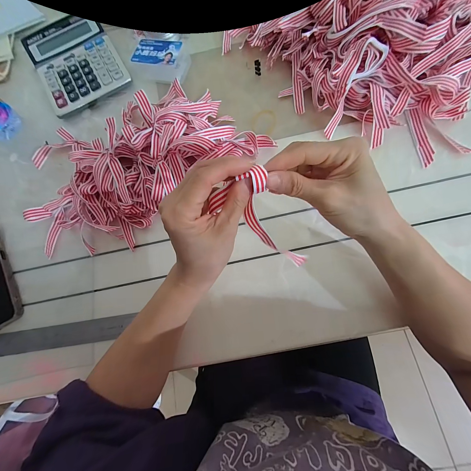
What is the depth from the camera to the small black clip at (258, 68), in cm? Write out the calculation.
Edges: (257, 59), (258, 76)
Actual size parallel to the image plane ≈ 2.8 cm
Size in the image = √((258 - 257)² + (76 - 59)²) = 17 px
Focal length ≈ 220 px
Distance from the camera = focal length × actual size / size in the image = 220 × 2.8 / 17 = 36.2 cm
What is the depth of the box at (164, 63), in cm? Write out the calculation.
Edges: (130, 60), (191, 60)
Actual size parallel to the image plane ≈ 10.6 cm
Size in the image = 191 - 130 = 61 px
Distance from the camera = focal length × actual size / size in the image = 220 × 10.6 / 61 = 38.2 cm
